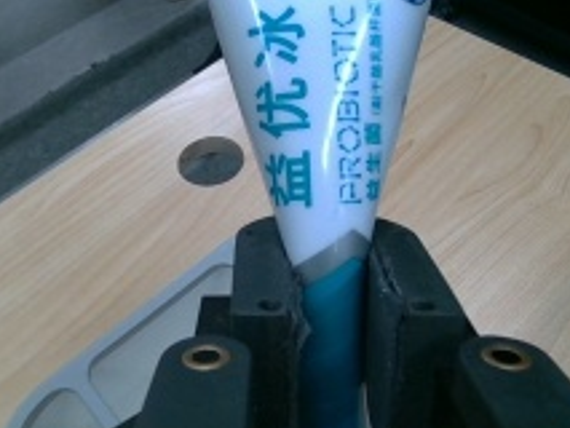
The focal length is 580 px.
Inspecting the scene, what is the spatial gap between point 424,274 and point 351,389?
22 millimetres

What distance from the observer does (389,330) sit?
8.0 centimetres

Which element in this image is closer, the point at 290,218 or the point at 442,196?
the point at 290,218

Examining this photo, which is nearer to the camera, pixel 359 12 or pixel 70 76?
pixel 359 12

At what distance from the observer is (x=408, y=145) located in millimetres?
434

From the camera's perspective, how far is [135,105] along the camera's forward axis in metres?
1.39

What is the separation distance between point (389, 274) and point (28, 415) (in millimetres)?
173

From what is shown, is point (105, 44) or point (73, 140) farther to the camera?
point (105, 44)

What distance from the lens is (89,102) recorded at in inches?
55.94

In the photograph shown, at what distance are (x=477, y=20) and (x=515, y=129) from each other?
1.16 metres

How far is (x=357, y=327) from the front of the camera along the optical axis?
0.303 ft

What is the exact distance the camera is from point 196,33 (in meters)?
1.57

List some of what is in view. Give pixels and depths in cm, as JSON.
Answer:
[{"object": "toothpaste tube", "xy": [325, 113], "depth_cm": 8.8}]

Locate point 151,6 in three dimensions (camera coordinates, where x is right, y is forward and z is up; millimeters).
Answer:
(-373, 1612, 577)

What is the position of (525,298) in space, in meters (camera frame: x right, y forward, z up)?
(0.145, 0.352, -0.051)

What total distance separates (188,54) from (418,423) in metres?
1.51

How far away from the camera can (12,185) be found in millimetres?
1248

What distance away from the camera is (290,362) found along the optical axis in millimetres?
78
